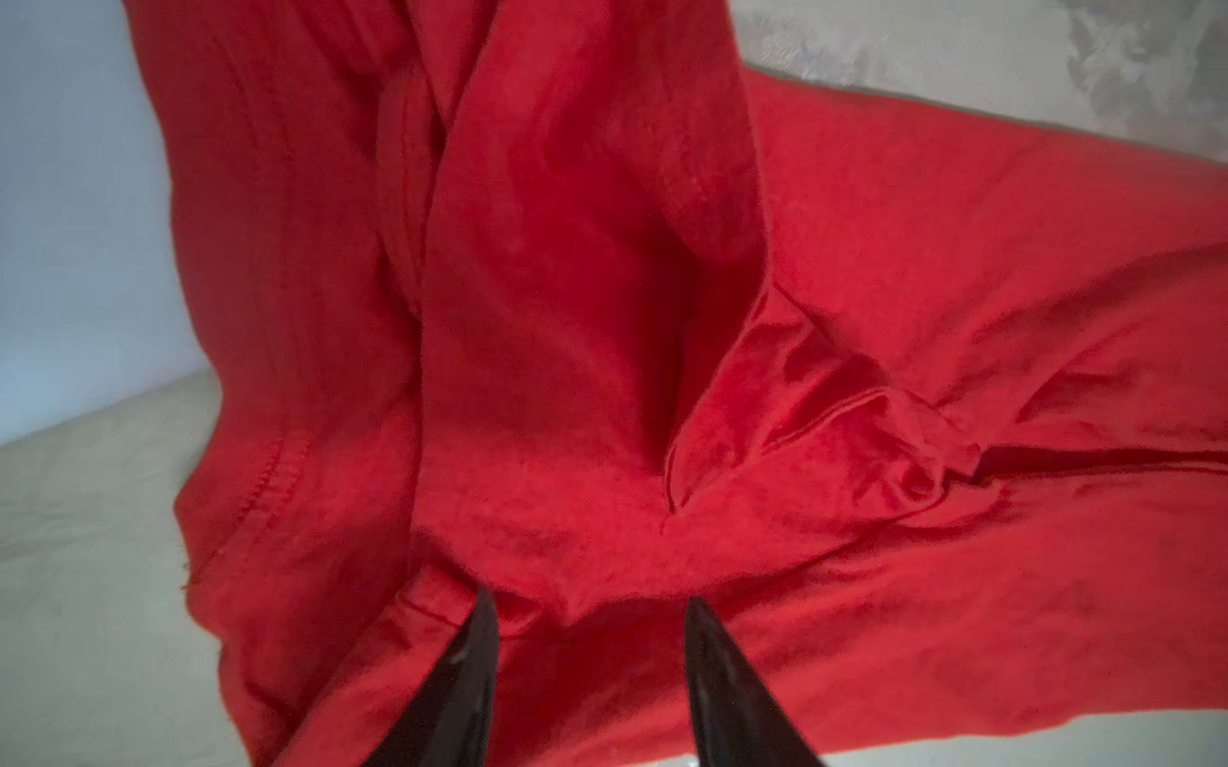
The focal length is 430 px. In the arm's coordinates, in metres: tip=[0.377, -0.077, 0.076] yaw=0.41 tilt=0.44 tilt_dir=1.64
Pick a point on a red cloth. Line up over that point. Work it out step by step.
Red cloth: at (645, 326)
Spot straight below the gripper: (562, 522)
Offset right in the image ~ 0.027 m
Offset up in the image ~ 0.062 m
Image right, in the arm's axes = (cos(yaw), sin(yaw)) = (cos(0.41), sin(0.41)) = (0.917, 0.399)
Image up, in the arm's axes = (-sin(yaw), cos(yaw)) = (-0.399, 0.917)
Move = offset right * image right + offset up * image up = 0.027 * (0.917, 0.399) + 0.062 * (-0.399, 0.917) = (0.000, 0.068) m
Goal = tip + move = (0.377, -0.077) + (0.000, 0.068) = (0.377, -0.009) m
Distance to move = sqrt(0.000**2 + 0.068**2) = 0.068 m
Already lined up (within 0.02 m)? 0.068 >= 0.02, so no
